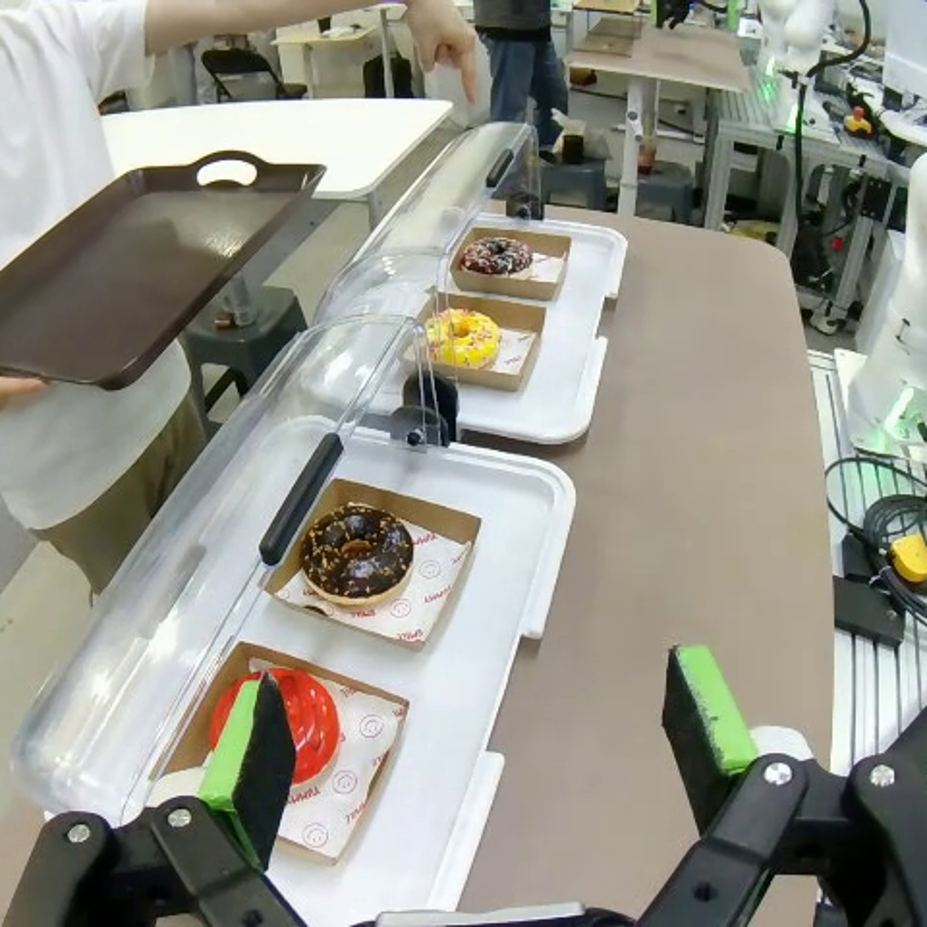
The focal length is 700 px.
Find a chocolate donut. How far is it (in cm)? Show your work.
Pixel: (358, 551)
Endpoints: (302, 554), (412, 554)
Size in the image = 412 - 302 = 110 px
Real size ~ 8.9 cm
Distance = focal length * real size / size in the image = 700 * 8.9 / 110 = 56.6 cm
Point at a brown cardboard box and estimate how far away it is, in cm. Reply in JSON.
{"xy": [447, 522], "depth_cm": 59.3}
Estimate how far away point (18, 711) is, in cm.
142.5
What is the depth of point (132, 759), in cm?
31.7
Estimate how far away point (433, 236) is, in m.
0.60
